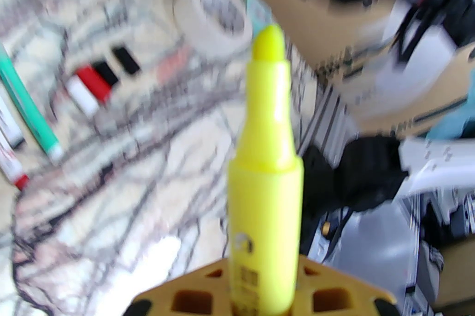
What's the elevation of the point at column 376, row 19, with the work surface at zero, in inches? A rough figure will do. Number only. 6
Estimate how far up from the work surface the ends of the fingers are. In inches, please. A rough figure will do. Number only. 7
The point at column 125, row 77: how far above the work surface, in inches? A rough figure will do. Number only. 0
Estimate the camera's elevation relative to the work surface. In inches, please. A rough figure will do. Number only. 10
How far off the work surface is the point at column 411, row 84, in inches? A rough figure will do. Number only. 6
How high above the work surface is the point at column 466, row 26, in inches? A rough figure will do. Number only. 11
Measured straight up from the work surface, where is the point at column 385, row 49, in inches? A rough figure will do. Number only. 6
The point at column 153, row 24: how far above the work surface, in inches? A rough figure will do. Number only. 0
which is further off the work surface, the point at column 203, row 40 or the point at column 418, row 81 point at column 418, row 81
